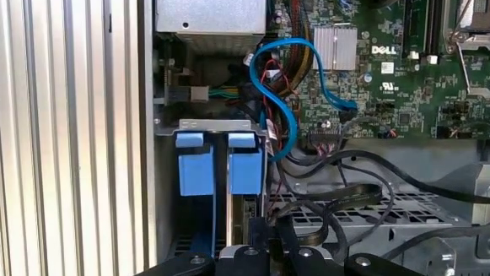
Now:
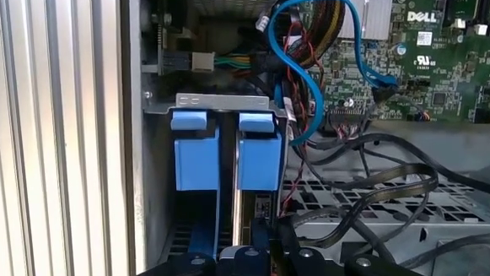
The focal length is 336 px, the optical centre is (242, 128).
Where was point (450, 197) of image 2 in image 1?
[418, 204]
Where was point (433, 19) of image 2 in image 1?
[393, 52]
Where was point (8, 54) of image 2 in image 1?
[32, 91]
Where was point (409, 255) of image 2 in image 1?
[382, 251]
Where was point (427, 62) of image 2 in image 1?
[391, 88]
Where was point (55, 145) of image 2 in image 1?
[70, 169]
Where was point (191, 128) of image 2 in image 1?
[191, 146]
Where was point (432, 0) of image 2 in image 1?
[391, 36]
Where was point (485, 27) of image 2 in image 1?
[435, 57]
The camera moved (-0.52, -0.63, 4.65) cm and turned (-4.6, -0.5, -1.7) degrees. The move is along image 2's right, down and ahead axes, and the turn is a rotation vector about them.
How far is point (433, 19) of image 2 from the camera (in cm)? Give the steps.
In image 1: (393, 52)
Lens distortion: small
Corrected for the turn = (393, 52) rotated by (4.6, 0.5, 1.7) degrees = (402, 27)
Parallax in x = 402 - 433 = -31 px
Pixels from centre = 402 - 242 = 160 px
Depth = (focal length * move right - pixels from centre * move ahead) / parallax = (336 * (-0.52) - 160 * 4.65) / (-31) = (-174.72 - 744) / (-31) = -918.72 / (-31) = 29.6 cm
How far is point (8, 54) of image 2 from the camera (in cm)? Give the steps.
In image 1: (32, 91)
Lens distortion: small
Corrected for the turn = (32, 91) rotated by (4.6, 0.5, 1.7) degrees = (35, 57)
Parallax in x = 35 - 8 = 27 px
Pixels from centre = 35 - 242 = -207 px
Depth = (focal length * move right - pixels from centre * move ahead) / parallax = (336 * (-0.52) - (-207) * 4.65) / 27 = (-174.72 - (-962.55)) / 27 = 787.83 / 27 = 29.2 cm
